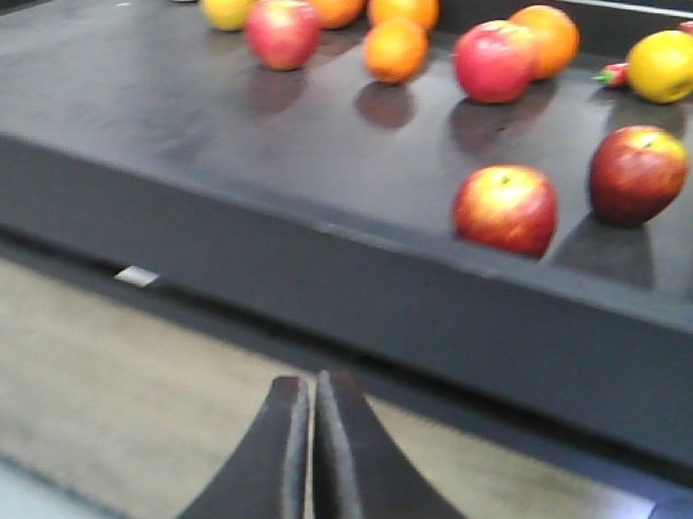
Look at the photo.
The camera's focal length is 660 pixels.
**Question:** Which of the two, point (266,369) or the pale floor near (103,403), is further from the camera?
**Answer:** The more distant is the pale floor near (103,403).

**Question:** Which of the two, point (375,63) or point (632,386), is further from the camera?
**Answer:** The more distant is point (375,63).

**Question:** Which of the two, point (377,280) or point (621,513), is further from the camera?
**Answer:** The more distant is point (621,513).

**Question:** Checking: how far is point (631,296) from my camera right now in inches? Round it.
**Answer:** 16 inches from the camera.

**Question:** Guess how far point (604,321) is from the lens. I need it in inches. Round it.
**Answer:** The camera is 15 inches from point (604,321).

